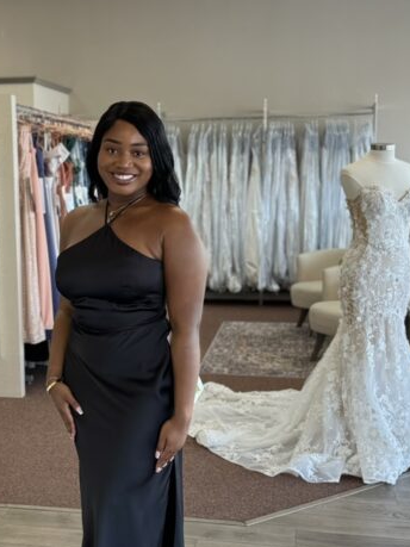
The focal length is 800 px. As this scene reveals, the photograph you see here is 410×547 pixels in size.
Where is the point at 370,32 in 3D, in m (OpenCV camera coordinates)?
(1.60, -2.36, 8.24)

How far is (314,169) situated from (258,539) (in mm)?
5343

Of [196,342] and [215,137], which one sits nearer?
[196,342]

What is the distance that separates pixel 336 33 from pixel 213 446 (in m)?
5.42

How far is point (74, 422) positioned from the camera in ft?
6.91

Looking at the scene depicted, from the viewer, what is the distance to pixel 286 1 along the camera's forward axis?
8.30m

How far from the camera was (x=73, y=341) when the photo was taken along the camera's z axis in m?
2.11

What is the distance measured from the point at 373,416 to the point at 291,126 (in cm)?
480

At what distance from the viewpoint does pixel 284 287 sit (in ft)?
27.5

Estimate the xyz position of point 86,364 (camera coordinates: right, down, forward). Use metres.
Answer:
(-0.31, 0.24, 2.06)

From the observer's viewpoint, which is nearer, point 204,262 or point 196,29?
point 204,262

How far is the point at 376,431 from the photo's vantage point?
385 cm

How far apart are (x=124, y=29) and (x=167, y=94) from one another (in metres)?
0.81

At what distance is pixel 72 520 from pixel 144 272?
172 cm

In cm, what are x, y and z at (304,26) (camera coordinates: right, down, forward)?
(98, -246, 832)

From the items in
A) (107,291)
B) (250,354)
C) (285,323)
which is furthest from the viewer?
(285,323)

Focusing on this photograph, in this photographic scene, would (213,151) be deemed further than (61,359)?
Yes

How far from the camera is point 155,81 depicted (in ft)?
28.2

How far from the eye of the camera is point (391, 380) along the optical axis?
13.0 ft

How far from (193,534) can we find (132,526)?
1.20 meters

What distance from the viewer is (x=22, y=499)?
3.48 meters

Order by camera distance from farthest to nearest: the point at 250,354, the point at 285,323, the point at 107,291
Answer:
the point at 285,323 → the point at 250,354 → the point at 107,291

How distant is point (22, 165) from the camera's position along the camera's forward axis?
202 inches
